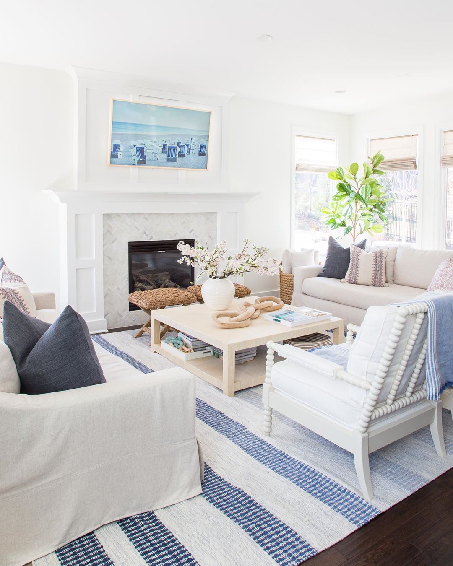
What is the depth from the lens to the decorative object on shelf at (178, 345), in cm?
397.7
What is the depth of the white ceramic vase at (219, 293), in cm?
391.4
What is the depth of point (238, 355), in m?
3.762
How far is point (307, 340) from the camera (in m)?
3.834
